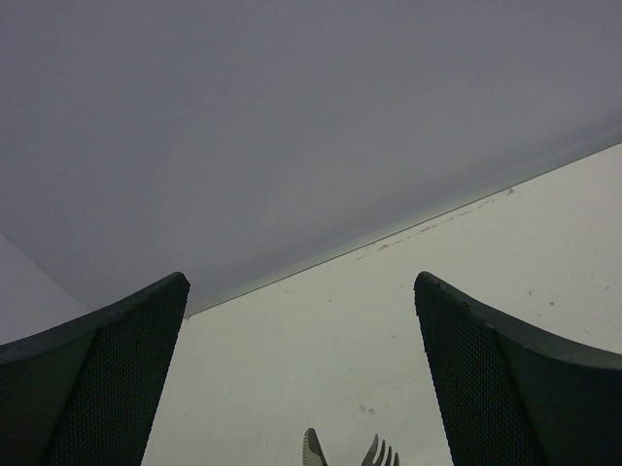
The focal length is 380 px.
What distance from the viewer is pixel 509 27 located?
0.484m

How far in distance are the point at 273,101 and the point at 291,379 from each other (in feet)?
1.151

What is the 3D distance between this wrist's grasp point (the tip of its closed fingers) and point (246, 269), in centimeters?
49.4

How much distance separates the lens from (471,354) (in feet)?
0.321

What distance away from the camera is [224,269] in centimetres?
61.9

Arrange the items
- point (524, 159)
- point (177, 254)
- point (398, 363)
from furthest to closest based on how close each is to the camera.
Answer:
1. point (524, 159)
2. point (177, 254)
3. point (398, 363)

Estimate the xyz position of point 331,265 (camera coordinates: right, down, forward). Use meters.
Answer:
(0.023, 0.047, 0.603)

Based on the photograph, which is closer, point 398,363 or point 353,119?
point 398,363

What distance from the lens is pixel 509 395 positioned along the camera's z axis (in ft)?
0.259

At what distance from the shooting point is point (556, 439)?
0.217ft

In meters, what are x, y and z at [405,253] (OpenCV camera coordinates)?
(0.136, 0.027, 0.582)

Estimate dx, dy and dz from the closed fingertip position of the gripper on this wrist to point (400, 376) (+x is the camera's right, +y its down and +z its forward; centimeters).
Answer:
(10.9, 14.5, 30.7)

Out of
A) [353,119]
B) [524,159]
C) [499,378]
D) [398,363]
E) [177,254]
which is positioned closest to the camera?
[499,378]

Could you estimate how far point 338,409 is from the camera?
447mm

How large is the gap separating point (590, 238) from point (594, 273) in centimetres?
6.1

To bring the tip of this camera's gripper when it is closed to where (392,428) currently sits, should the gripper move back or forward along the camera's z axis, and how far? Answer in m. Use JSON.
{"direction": "forward", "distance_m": 0.269}

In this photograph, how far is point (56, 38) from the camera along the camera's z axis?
36.4cm

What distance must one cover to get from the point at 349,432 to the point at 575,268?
360 mm

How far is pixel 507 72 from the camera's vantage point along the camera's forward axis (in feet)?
1.725

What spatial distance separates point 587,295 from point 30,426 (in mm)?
556

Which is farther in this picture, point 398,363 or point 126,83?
point 398,363

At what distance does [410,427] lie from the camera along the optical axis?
413 mm

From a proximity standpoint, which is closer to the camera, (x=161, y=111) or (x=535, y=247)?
(x=161, y=111)

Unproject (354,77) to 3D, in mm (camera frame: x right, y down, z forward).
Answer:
(46, -198, 470)

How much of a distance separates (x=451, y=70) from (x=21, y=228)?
0.596m

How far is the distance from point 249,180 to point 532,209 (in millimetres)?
430

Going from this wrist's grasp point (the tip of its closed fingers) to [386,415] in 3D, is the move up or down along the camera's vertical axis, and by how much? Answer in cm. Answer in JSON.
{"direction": "down", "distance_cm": 17.9}
